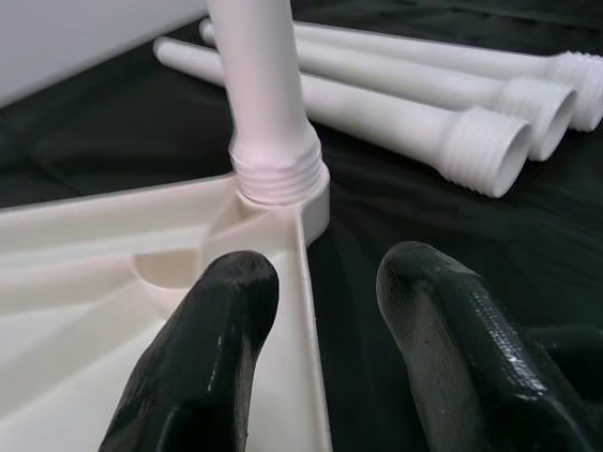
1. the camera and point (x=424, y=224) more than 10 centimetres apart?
Yes.
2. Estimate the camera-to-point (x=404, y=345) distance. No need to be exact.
Looks like 9 centimetres.
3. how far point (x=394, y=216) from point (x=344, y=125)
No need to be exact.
approx 8 centimetres
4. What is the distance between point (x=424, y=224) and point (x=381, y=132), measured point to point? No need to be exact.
The distance is about 7 centimetres.
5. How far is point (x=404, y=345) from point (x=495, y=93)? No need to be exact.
Approximately 23 centimetres.
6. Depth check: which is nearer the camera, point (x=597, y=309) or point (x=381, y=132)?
Point (x=597, y=309) is nearer.
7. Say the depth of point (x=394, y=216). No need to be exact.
It's roughly 24 centimetres from the lens.
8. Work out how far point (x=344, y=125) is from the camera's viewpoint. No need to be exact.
That's 28 centimetres.
